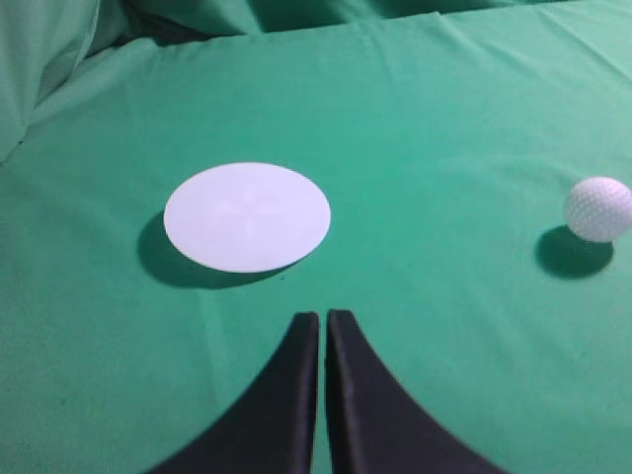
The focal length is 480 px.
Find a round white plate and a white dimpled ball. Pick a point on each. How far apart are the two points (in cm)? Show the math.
Round white plate: pixel (244, 217), depth ~ 35.1 cm
White dimpled ball: pixel (599, 201), depth ~ 29.0 cm
Offset in the image plane ~ 22.0 cm
Depth offset = 35.1 - 29.0 = 6.1 cm
Distance = sqrt(offset in the image plane**2 + depth offset**2) = sqrt(22.0**2 + 6.1**2) = 22.8 cm
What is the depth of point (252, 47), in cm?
63.3
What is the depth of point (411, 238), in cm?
33.2
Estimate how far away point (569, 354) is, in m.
0.257
